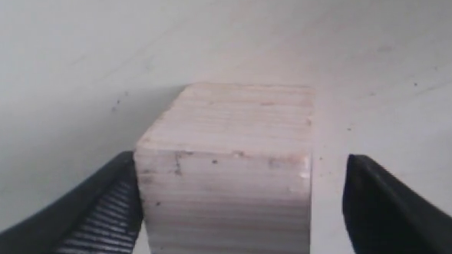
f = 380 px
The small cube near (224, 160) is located 2.5 cm from the end effector's fingertips.
